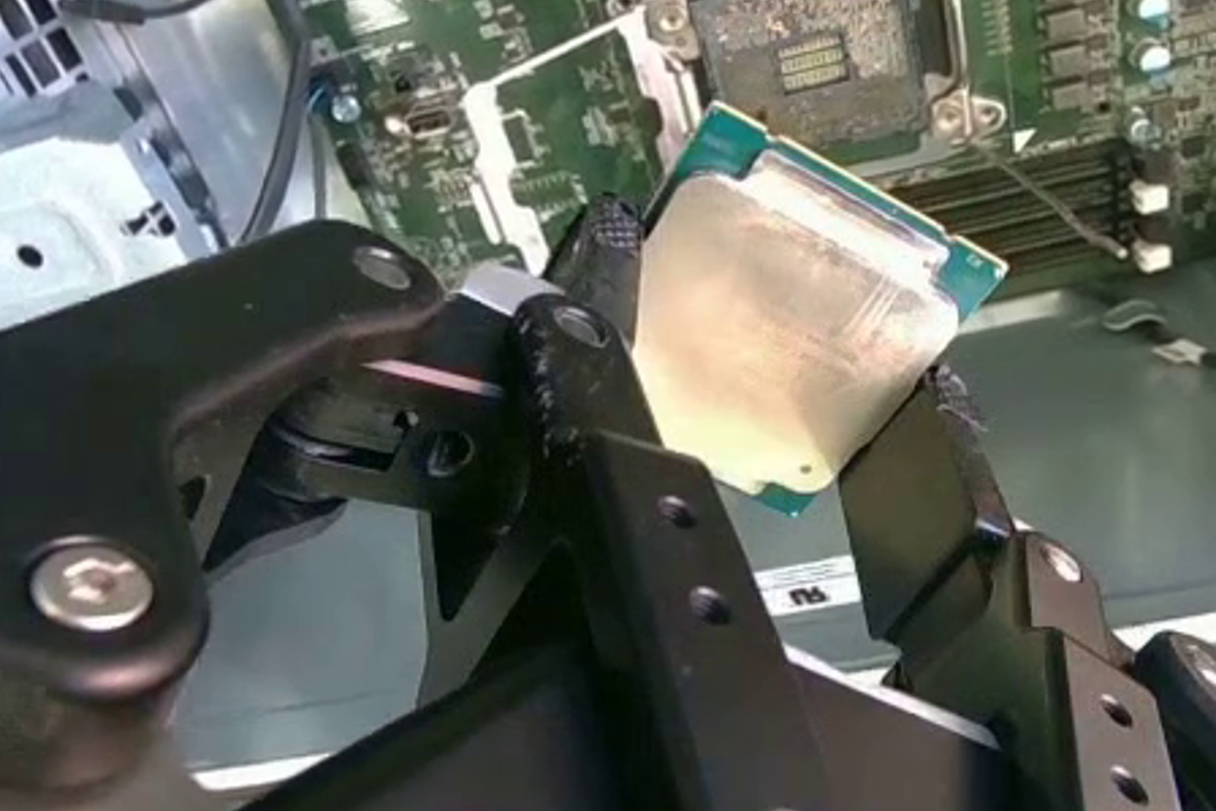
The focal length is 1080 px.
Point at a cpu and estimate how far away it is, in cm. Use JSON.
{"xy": [793, 329], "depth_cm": 14.3}
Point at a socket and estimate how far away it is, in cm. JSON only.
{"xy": [812, 52], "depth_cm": 30.0}
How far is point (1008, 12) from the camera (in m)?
0.294
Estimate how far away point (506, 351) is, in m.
0.112
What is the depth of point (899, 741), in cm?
8.6
